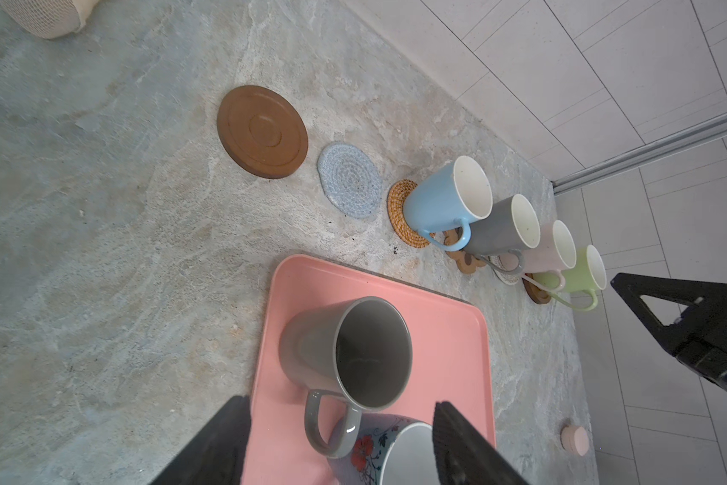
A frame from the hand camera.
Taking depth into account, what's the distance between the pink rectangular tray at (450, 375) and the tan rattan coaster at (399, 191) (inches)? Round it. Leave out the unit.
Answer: 10
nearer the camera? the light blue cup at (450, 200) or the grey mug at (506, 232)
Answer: light blue cup
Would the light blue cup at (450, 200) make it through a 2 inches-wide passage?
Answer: No.
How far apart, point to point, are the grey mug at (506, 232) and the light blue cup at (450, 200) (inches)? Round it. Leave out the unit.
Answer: 5
